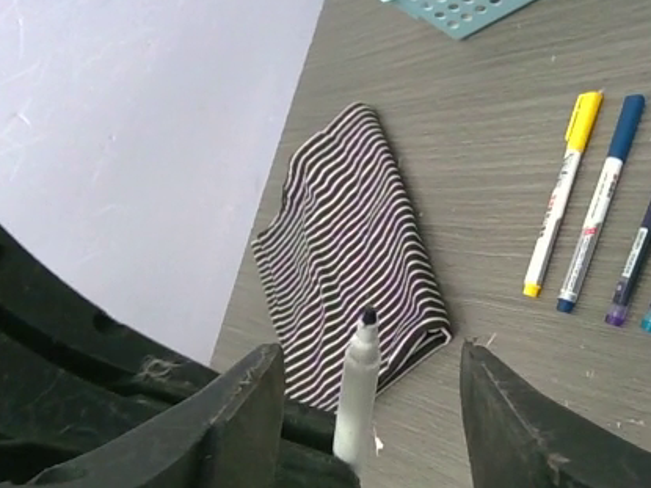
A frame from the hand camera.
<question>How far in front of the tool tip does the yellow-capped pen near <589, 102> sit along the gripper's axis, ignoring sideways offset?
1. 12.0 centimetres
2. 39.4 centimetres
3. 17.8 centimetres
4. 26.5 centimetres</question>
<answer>4.</answer>
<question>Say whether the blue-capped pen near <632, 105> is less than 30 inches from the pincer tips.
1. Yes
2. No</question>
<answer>1.</answer>
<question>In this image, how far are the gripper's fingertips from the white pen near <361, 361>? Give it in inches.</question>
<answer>0.1 inches</answer>
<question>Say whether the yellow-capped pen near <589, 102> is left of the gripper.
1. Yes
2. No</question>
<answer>2.</answer>
